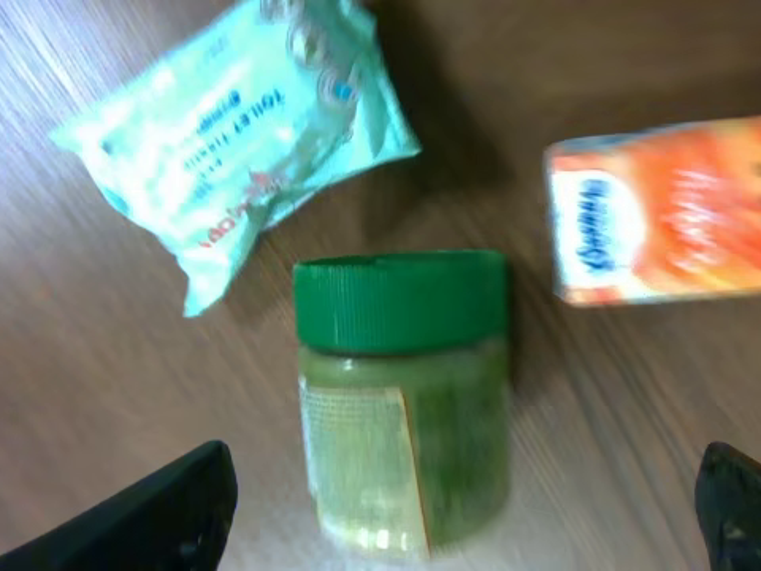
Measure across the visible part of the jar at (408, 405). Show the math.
Actual size ≈ 6.0 cm
Edge pixels: (302, 410), (506, 401)
Apparent size = √((506 − 302)² + (410 − 401)²) = 204 px
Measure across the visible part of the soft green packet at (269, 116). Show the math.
Actual size ≈ 10.4 cm
Edge pixels: (132, 218), (375, 38)
Apparent size = √((375 − 132)² + (218 − 38)²) = 302 px
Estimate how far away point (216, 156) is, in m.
0.164
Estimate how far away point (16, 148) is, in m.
0.216
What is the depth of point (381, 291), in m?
0.132
